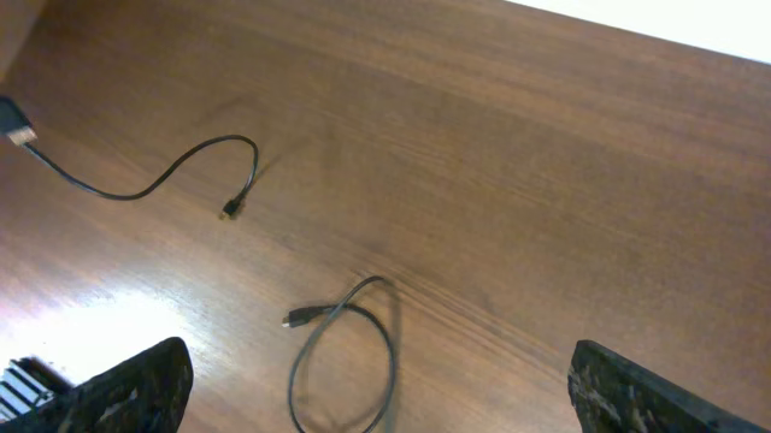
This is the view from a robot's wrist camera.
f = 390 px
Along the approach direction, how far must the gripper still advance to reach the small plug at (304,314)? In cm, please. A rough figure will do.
33
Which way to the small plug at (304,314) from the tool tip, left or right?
left
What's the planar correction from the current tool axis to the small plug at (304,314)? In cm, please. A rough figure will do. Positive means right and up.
(-10, -25)
